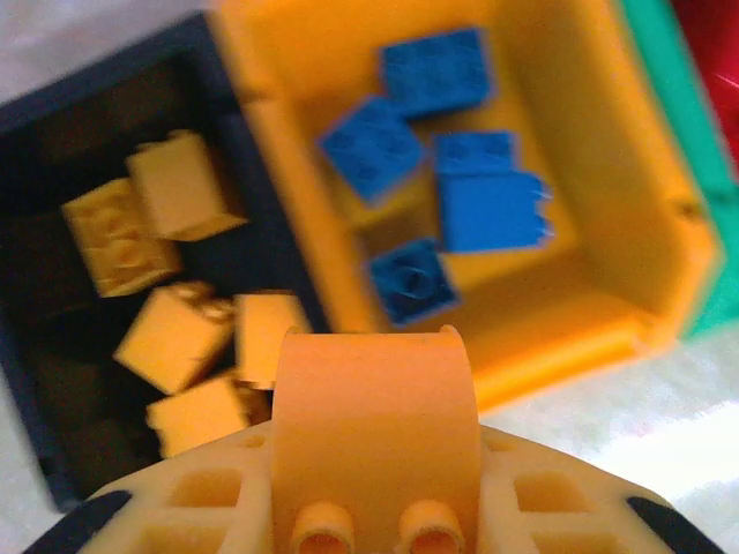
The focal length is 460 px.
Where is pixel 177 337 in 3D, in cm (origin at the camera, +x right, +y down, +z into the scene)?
(-8.5, 2.7, 20.0)

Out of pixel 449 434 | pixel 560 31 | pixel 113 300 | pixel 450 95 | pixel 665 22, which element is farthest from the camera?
pixel 113 300

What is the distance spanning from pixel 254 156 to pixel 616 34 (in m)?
0.122

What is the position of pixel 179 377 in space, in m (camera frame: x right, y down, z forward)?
(-0.085, 0.045, 0.202)

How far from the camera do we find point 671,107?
0.140 metres

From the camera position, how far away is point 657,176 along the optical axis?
0.142 metres

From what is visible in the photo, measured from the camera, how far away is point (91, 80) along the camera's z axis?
155 mm

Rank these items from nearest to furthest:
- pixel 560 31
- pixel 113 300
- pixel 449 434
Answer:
pixel 449 434 < pixel 560 31 < pixel 113 300

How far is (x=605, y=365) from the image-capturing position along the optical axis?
0.188 m

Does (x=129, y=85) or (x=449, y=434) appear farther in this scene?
(x=129, y=85)

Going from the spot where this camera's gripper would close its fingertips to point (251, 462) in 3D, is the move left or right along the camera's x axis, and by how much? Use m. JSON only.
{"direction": "left", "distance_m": 0.020}

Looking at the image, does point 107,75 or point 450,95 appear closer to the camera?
point 107,75

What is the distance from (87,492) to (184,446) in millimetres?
42

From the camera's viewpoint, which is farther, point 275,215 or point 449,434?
point 275,215

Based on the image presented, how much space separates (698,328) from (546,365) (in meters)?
0.063

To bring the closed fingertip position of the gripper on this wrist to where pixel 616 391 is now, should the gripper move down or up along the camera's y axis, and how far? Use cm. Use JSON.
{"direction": "down", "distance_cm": 2.7}

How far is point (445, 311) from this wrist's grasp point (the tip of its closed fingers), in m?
0.132

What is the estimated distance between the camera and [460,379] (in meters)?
0.065

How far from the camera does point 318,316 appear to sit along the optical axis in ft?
0.496

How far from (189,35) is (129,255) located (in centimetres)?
10.8

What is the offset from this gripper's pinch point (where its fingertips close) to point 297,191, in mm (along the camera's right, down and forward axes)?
(-25, -58, 55)

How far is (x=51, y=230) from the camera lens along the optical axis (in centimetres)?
19.9

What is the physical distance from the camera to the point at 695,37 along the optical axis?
18.8cm

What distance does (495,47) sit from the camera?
0.696 ft

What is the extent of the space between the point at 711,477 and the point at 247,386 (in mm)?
228

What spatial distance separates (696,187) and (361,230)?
13.5 cm

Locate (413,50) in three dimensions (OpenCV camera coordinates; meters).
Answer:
(0.020, -0.100, 0.200)
